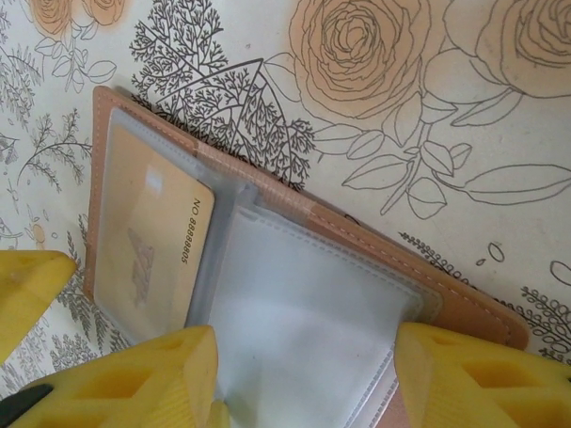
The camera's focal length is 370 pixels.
fingertips to the gold credit card at (155,211)	0.069 metres
